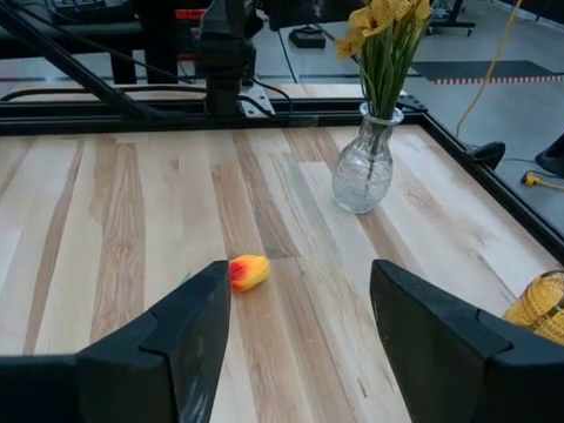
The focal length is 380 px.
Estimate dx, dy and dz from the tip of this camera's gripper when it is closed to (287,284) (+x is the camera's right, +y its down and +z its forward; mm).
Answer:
(-1, 60, 297)

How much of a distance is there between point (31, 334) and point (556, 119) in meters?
3.550

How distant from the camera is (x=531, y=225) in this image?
523 mm

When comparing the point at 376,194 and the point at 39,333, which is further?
the point at 376,194

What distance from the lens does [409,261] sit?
45.3 centimetres

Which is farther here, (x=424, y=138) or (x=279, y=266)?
(x=424, y=138)

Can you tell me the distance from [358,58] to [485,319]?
35.6 cm

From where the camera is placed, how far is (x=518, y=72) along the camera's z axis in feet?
11.731

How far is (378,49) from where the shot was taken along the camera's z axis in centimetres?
36.8

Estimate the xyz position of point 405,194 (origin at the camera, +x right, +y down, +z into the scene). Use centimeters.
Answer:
(17.9, -2.5, 55.7)

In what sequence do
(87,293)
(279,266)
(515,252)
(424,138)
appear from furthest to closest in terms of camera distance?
(424,138), (515,252), (279,266), (87,293)

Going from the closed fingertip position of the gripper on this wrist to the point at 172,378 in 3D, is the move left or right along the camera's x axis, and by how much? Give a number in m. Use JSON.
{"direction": "left", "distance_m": 0.023}

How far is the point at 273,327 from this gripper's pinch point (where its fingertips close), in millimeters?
271

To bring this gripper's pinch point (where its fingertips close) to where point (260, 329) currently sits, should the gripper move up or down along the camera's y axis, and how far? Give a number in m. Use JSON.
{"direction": "down", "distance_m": 0.094}

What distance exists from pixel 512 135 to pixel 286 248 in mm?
2747

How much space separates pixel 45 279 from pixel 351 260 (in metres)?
0.330

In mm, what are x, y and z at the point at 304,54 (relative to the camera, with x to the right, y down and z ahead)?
(204, -1409, 3416)

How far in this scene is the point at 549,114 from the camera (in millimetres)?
2964

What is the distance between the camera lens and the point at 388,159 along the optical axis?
1.541 ft

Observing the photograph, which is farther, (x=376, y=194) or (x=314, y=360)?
(x=376, y=194)

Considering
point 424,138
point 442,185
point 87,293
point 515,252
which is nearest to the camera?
point 87,293

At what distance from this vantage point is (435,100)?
2943mm

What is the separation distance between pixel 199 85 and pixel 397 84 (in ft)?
1.546

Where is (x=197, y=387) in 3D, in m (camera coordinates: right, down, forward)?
(-0.016, 0.033, 0.071)

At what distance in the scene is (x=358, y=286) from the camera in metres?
0.416

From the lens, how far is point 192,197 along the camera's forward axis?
49.9 cm

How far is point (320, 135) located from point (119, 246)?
0.388 metres
